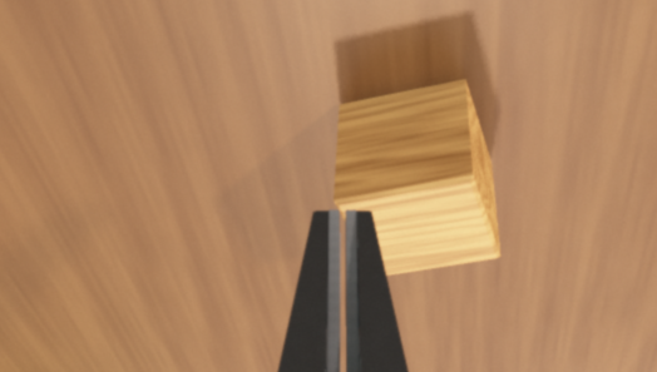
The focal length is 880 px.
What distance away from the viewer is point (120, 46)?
19.7 cm

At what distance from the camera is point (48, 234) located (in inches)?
10.00

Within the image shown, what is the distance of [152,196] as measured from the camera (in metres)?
0.24

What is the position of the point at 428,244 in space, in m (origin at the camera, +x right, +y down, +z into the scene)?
(0.022, 0.013, 0.197)

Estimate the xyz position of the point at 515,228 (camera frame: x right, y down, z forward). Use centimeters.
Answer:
(5.2, 1.2, 24.1)

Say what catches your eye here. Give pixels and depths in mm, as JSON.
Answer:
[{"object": "block", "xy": [419, 177], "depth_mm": 184}]

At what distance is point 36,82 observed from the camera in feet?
0.68

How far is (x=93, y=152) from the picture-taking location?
0.23 metres

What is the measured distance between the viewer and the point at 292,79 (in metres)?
0.20

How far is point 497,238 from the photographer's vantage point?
201 mm

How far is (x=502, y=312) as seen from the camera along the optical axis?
27.6 cm

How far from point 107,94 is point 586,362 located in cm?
18.5
